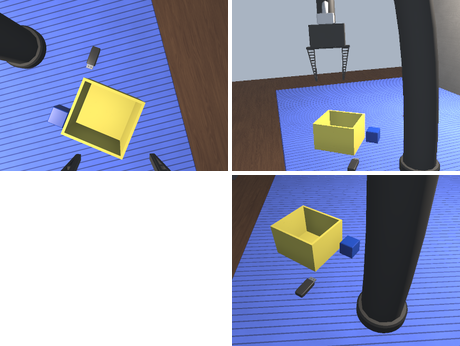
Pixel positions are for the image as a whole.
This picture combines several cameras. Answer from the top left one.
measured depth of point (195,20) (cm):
112.2
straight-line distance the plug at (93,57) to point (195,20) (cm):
112.7
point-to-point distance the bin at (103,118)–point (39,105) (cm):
14.4
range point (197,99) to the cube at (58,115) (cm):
110.9
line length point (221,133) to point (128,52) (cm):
119.4
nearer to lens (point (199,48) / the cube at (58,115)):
cube at (58,115)
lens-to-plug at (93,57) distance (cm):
31.6
